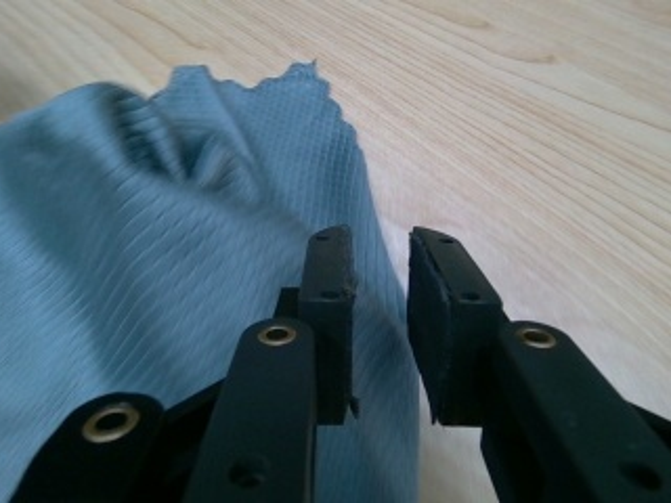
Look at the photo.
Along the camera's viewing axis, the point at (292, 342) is 6.9 cm out.
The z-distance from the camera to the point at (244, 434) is 5.2 cm.
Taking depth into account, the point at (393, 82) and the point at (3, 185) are 14.3 cm apart.
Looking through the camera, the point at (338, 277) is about 8.2 cm away.
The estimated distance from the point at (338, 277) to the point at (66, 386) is 7.5 cm.
